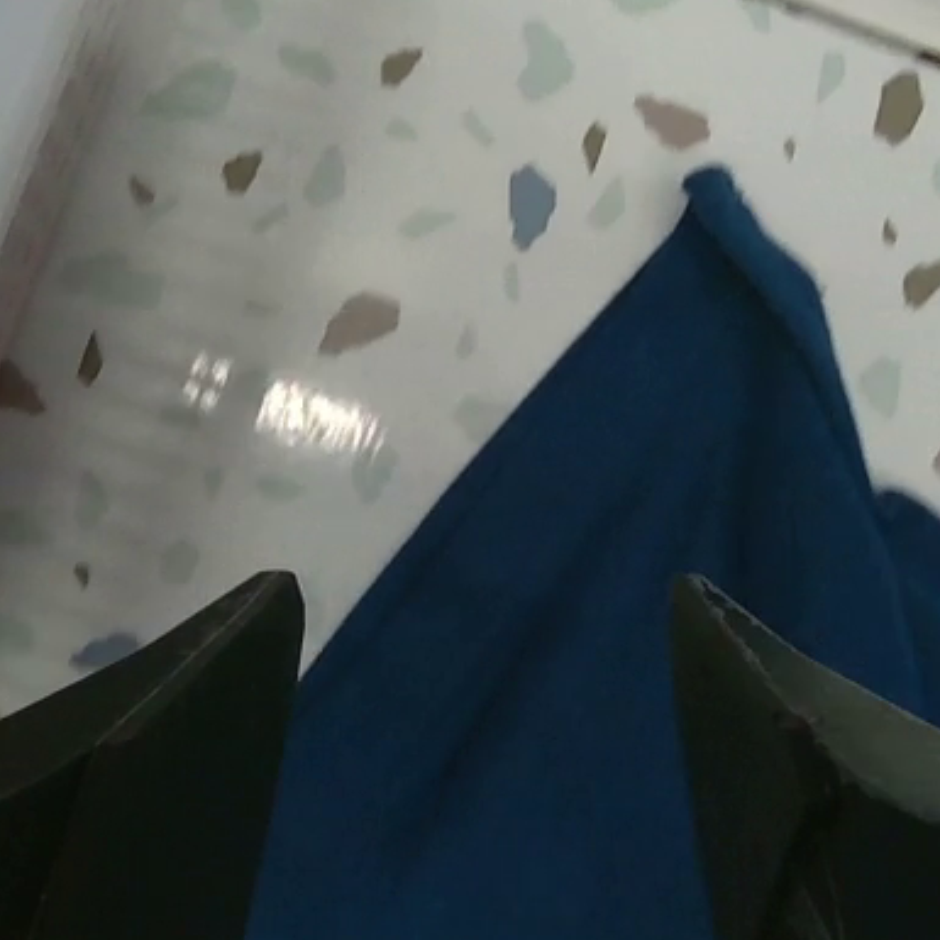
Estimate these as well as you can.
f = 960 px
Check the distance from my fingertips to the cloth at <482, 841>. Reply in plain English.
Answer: The Euclidean distance from the gripper fingertips to the cloth at <482, 841> is 4.7 inches.
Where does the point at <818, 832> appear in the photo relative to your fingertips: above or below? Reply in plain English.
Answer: The point at <818, 832> appears below the fingertips in the photo.
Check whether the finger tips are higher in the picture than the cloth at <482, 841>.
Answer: Yes.
